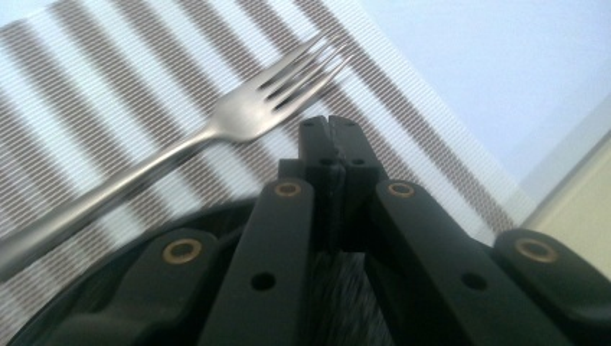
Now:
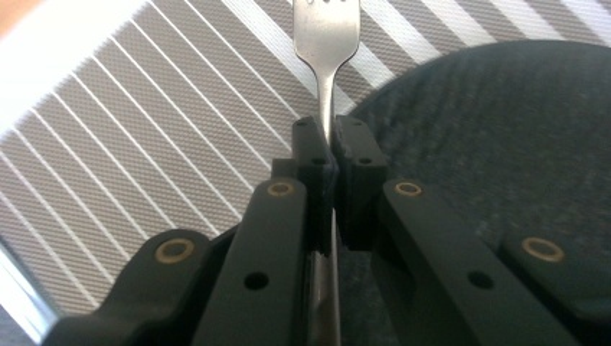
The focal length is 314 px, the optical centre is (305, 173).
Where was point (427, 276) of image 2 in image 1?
on the gripper
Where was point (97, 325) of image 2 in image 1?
on the gripper
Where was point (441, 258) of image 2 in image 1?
on the gripper
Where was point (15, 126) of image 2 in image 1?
out of view
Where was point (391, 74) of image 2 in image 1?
[200, 200]
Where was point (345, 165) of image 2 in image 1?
on the gripper
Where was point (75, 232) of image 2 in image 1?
out of view
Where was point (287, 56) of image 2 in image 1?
[78, 169]
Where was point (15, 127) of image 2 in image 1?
out of view
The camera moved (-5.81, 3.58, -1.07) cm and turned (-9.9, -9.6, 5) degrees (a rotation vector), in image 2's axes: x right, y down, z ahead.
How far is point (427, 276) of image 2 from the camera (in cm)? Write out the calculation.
In image 1: it moves with the camera, so can't triangulate
Estimated depth: about 5.7 cm
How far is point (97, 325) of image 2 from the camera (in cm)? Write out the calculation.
In image 1: it moves with the camera, so can't triangulate
Estimated depth: about 4.5 cm
